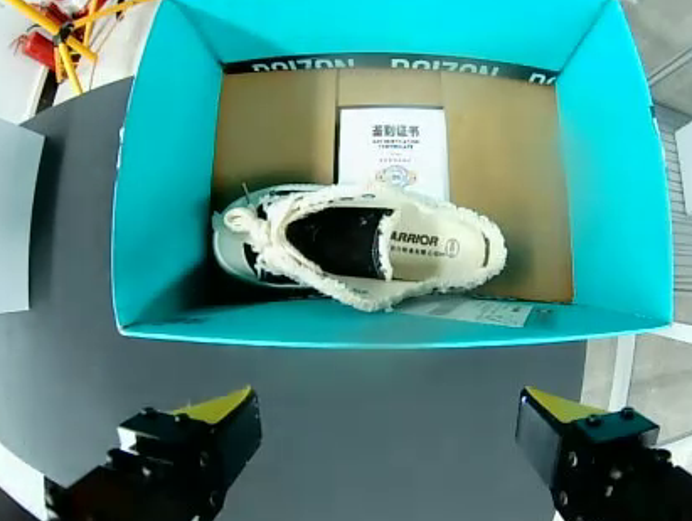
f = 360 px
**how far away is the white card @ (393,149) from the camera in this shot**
About 34.7 centimeters.

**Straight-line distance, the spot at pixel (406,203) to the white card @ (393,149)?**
Just about 10.9 centimeters.

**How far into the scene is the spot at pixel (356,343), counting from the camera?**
19.1 centimeters or so.

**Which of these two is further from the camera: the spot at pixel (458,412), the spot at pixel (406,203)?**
Looks like the spot at pixel (458,412).

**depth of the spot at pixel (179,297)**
The spot at pixel (179,297) sits about 29.7 centimeters away.

